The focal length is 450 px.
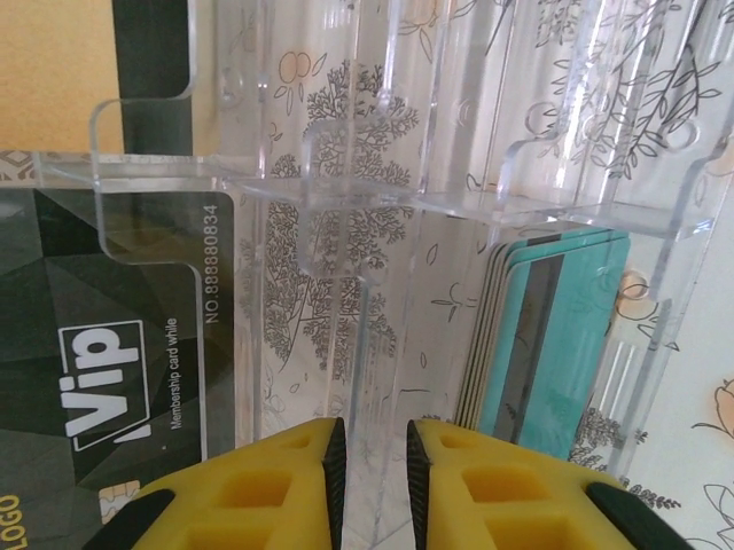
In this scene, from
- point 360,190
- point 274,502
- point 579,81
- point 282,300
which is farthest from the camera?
point 282,300

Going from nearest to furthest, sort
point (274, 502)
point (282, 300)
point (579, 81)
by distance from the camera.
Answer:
point (274, 502) < point (579, 81) < point (282, 300)

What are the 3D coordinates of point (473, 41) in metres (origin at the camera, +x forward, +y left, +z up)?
(0.125, -0.029, 0.066)

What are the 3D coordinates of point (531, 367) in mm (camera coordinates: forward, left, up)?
(89, -32, -18)

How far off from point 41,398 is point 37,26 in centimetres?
6.9

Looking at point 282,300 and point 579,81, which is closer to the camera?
point 579,81

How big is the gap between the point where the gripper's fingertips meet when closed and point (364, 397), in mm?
87

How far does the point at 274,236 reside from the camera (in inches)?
7.56

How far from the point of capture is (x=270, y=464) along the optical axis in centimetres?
7.1

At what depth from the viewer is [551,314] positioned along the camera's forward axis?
88mm

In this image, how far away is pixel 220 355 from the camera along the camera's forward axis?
0.10 metres

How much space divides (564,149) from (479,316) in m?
0.06

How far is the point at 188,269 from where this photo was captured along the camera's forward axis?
9.5 centimetres

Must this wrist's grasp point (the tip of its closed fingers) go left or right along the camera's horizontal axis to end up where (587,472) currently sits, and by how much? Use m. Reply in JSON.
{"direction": "right", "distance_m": 0.031}

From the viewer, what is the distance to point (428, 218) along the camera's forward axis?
0.478 ft

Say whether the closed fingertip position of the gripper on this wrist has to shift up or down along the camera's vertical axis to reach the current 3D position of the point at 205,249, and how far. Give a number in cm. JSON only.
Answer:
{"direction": "up", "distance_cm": 4.0}

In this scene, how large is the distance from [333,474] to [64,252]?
0.213 feet

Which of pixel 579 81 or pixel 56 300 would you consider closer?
pixel 56 300

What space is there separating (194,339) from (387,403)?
0.302 feet

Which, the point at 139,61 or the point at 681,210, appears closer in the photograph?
the point at 139,61

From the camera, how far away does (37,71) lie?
0.238 feet

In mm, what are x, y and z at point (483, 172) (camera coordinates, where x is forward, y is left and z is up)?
(130, -33, 30)

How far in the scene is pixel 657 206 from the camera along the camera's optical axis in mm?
106

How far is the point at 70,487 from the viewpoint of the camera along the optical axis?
99 millimetres

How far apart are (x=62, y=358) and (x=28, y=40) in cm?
5.8

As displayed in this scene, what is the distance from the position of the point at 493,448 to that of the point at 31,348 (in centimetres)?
8.9

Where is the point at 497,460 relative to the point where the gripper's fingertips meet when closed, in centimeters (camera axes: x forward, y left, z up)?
(-2.3, -1.8, 0.5)
